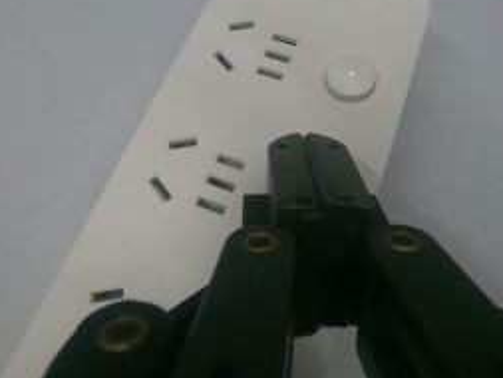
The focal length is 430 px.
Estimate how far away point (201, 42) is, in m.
0.13
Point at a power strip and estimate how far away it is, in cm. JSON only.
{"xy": [295, 60], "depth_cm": 12.7}
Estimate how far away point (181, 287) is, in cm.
10.2
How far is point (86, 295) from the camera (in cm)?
10.2
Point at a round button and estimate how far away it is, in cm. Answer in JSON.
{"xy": [350, 70], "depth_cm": 12.3}
